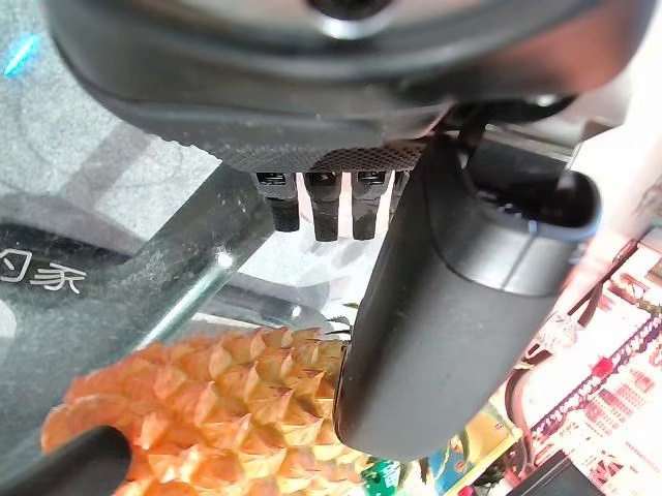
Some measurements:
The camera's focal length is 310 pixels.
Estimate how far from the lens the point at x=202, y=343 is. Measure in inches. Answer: 5.4 inches.
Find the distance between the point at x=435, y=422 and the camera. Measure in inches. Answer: I'd estimate 3.1 inches.
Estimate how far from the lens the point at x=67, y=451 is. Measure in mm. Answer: Depth: 81 millimeters.
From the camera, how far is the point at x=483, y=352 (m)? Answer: 0.061 meters or so.
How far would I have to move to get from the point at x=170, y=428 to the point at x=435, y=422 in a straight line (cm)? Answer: Somewhere around 8.9 centimeters.
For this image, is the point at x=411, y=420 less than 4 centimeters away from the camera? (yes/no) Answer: no
